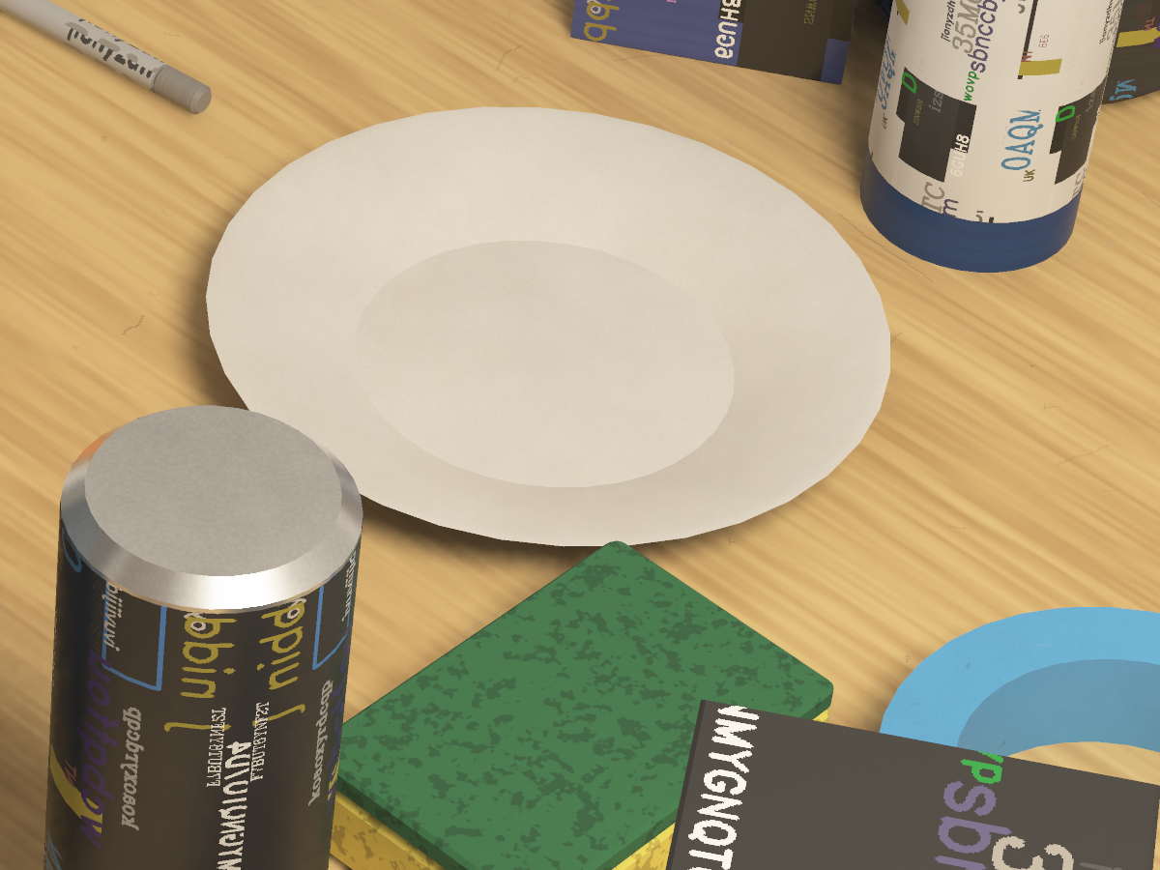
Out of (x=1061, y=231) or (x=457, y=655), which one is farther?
(x=1061, y=231)

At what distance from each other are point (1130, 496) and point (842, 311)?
7.7cm

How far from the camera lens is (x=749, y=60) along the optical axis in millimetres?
1181

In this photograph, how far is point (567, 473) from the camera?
1056mm

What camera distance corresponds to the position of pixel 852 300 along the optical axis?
3.586 feet

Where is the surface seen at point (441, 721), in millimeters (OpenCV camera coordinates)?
(-28, 57, 963)

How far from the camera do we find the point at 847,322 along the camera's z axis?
1.09m

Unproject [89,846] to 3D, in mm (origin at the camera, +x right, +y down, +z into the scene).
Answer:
(-89, 74, 874)

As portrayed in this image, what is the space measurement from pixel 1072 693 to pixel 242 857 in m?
0.21

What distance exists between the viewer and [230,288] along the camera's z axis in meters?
1.07

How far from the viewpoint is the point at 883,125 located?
1126 millimetres

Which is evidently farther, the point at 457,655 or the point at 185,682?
the point at 457,655

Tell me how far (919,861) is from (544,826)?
0.25 m

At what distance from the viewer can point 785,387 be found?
3.532 ft

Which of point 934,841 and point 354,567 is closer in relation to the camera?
point 934,841

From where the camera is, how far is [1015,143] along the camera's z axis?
110.7 cm

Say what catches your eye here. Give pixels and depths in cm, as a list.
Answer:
- sponge (557, 728): 96.5 cm

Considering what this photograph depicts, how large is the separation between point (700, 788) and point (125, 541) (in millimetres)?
162
